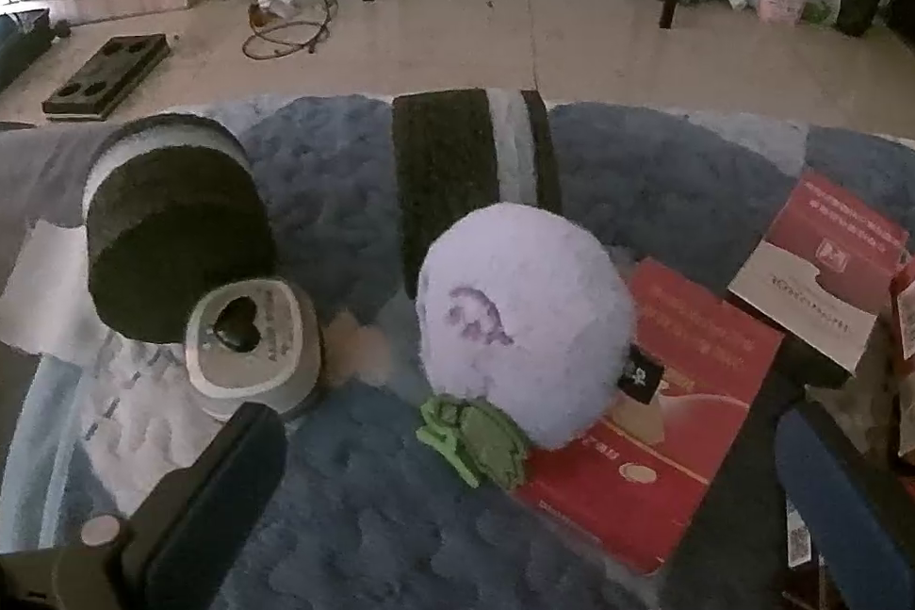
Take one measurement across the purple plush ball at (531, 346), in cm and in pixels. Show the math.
Actual size ≈ 6.0 cm
Edges: (420, 348), (631, 345)
Size in pixels = √((631 − 420)² + (348 − 345)²) = 211 px
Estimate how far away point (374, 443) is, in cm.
18.0
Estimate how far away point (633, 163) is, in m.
0.283
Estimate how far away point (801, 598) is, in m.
0.146
